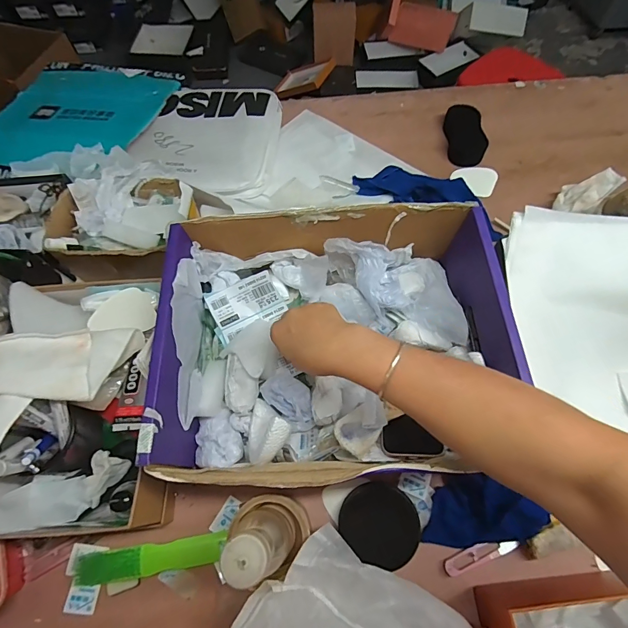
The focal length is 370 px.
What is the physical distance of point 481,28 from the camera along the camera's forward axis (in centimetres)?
163.7

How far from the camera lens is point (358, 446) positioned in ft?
1.457

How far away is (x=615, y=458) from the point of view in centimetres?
23.3

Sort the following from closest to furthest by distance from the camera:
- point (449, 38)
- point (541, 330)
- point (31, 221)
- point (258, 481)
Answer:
point (258, 481) → point (541, 330) → point (31, 221) → point (449, 38)

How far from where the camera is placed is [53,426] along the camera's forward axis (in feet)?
1.445

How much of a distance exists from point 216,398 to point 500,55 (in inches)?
50.23

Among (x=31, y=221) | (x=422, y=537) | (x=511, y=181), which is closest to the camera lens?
(x=422, y=537)

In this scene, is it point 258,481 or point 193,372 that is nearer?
point 258,481

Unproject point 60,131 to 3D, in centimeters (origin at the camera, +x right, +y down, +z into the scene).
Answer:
(-48.7, -35.0, 72.0)

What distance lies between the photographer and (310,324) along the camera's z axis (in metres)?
0.380

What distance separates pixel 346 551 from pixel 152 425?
24.8cm

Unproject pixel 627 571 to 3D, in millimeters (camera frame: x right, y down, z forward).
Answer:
(189, 155, 225)

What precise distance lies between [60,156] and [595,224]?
2.796 ft

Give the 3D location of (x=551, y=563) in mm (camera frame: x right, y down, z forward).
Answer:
(266, 279, 419)

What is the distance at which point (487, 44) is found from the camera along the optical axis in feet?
5.498

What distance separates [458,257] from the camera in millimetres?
540

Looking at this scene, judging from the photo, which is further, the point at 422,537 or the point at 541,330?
the point at 541,330

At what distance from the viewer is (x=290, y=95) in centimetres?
164.7

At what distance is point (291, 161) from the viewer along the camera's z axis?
71.9cm

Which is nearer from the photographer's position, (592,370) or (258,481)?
(258,481)

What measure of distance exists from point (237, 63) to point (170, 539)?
2166 millimetres

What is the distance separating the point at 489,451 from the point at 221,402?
1.094ft

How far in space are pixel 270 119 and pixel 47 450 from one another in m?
0.641
